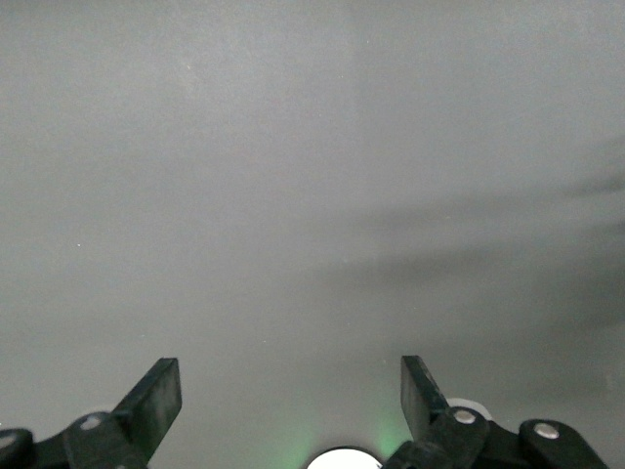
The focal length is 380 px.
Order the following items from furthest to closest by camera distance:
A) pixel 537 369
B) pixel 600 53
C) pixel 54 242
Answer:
pixel 537 369 → pixel 54 242 → pixel 600 53

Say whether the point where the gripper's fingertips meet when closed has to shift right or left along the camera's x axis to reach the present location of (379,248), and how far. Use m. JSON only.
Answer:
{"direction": "right", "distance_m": 0.103}

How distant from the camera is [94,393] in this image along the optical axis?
627 mm

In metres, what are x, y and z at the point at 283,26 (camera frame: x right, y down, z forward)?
(-0.040, -0.265, 0.470)

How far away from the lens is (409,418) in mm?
137

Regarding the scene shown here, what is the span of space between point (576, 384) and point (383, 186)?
45.9 centimetres

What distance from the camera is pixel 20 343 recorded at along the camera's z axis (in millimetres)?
602

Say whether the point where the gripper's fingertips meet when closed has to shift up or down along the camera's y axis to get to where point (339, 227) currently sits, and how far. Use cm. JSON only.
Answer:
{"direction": "up", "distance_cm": 7.9}

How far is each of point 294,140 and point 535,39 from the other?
328mm

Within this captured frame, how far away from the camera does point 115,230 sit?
0.548 m

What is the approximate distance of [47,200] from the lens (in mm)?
537

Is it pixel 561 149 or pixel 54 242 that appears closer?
pixel 561 149

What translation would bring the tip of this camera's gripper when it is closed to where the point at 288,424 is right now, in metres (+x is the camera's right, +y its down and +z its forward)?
(-0.035, 0.253, 0.474)

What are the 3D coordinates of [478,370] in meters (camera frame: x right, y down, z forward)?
(0.261, 0.212, 0.603)

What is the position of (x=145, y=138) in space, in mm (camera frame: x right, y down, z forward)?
(-230, -136, 511)

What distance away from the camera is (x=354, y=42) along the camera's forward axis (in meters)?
0.474

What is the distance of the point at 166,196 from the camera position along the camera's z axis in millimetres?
533

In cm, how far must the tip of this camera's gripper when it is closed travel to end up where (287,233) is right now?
38.8

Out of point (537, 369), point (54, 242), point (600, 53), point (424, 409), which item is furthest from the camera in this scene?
point (537, 369)

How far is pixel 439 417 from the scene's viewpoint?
0.353 ft

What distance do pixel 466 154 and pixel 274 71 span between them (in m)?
0.277

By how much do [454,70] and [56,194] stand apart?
1.873ft

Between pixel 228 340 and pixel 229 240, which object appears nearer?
pixel 229 240

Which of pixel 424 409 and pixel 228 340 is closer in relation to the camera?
pixel 424 409

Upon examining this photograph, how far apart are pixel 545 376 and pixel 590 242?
22.7cm

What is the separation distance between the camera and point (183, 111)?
50.0 cm

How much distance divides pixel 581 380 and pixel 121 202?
762 mm
